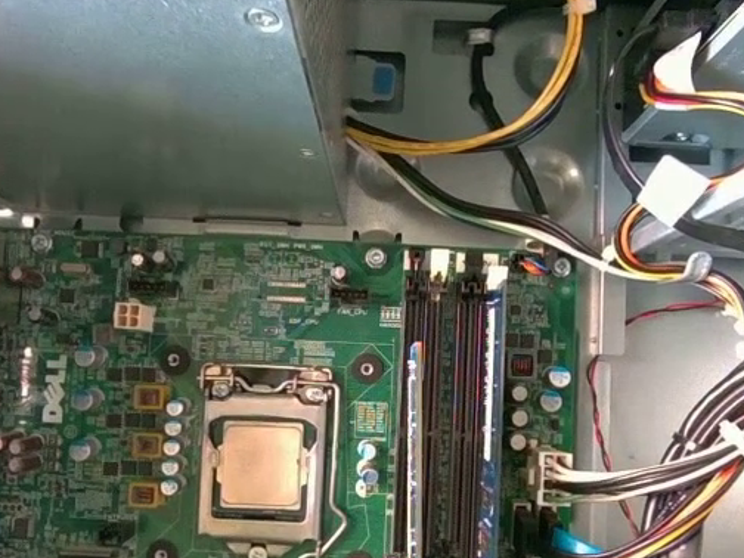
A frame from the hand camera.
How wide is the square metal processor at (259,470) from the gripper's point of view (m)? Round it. 0.03
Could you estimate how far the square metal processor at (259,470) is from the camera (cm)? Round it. 22
